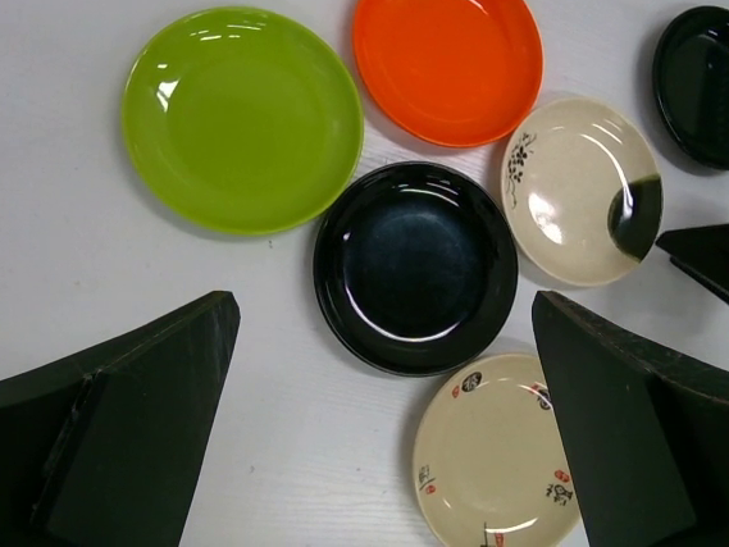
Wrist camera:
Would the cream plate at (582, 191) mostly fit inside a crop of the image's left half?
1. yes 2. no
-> 2.
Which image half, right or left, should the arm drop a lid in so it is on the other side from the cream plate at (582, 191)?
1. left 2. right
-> 1.
